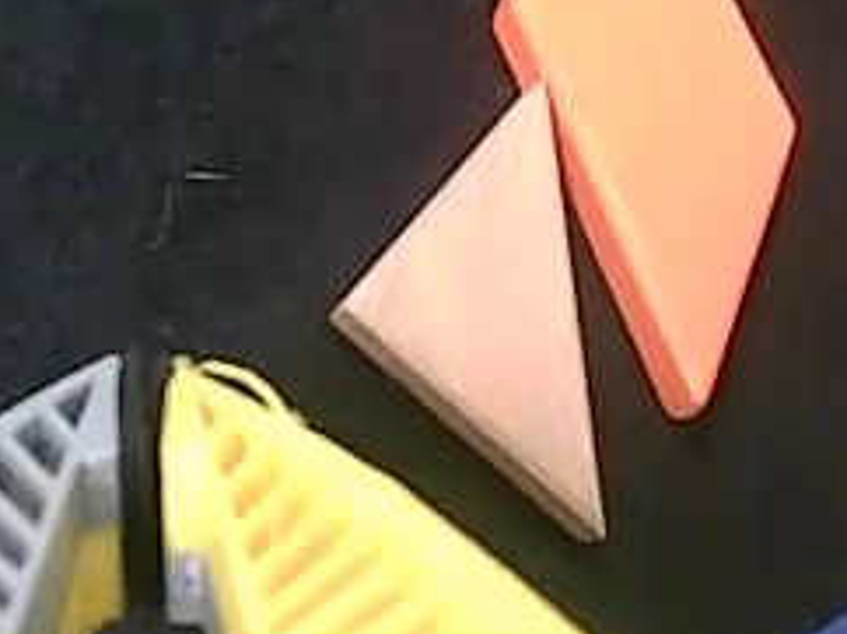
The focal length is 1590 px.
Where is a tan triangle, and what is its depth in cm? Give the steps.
Position in the image: (467, 313)
Edge pixels: (350, 341), (576, 312)
Span in the image = sqrt((576 - 350)^2 + (341 - 312)^2) = 228 px
True span: about 2.4 cm
Distance from the camera = focal length * true span / span in the image = 1590 * 2.4 / 228 = 16.7 cm
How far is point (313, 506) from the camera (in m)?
0.115
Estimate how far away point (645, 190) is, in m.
0.170
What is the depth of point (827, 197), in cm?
17.9
